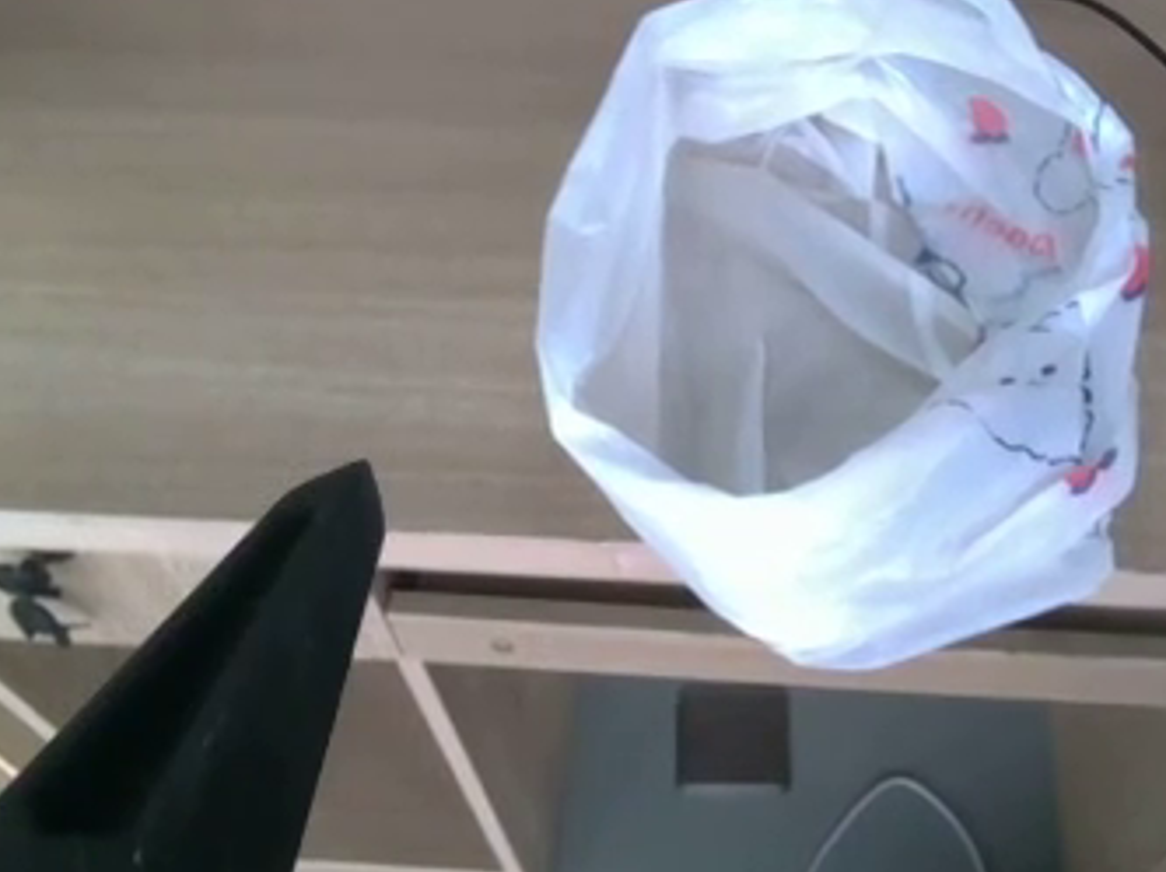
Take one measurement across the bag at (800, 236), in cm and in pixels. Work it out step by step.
Real span ≈ 29.9 cm
Edge pixels: (632, 45), (1100, 579)
Span in the image = √((1100 − 632)² + (579 − 45)²) = 710 px
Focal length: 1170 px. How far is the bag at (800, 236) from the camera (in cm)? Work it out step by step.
Distance = focal length × real span ÷ span in the image = 1170 × 29.9 ÷ 710 = 49.3 cm
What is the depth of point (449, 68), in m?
0.644
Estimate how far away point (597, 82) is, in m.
0.639
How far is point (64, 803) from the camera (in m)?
0.084
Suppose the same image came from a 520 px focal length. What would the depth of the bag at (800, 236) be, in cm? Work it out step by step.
Distance = focal length × real span ÷ span in the image = 520 × 29.9 ÷ 710 = 21.9 cm
